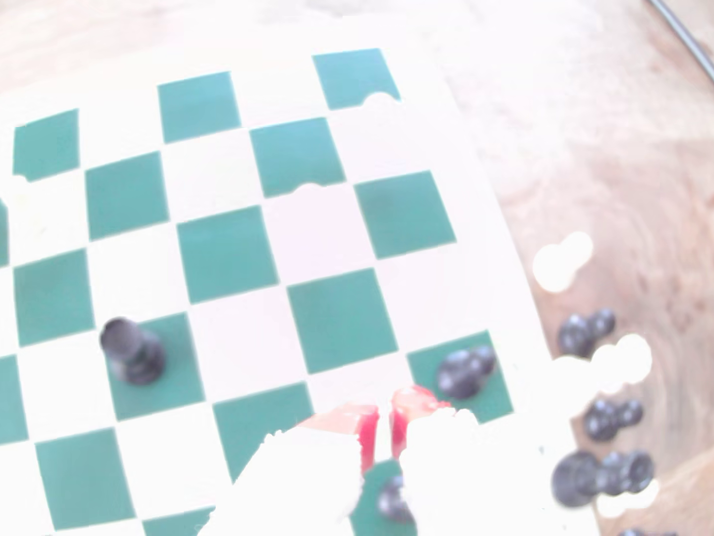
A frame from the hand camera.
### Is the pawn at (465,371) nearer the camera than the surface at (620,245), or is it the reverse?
The pawn at (465,371) is closer to the camera.

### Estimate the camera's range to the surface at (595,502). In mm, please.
Approximately 219 millimeters.

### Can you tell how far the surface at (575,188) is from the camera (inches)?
It's roughly 11 inches from the lens.

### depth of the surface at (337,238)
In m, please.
That's 0.25 meters.

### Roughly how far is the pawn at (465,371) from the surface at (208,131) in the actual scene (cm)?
It comes to 15 centimeters.

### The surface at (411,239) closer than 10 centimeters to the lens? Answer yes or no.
No

